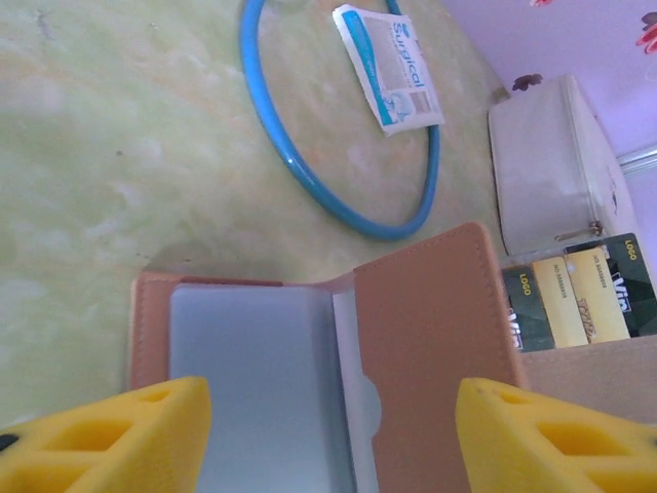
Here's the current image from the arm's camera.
Let me know whether the surface at (230, 256) is farther from the camera than 7 centimetres. Answer yes or no. -> Yes
What's the range from the camera to the surface at (372, 197), in cm? A rough figure will do. Leave out the unit. -> 26
Estimate the distance from the camera to the surface at (39, 61). (in cm) A rough figure will do. Leave out the unit. -> 14
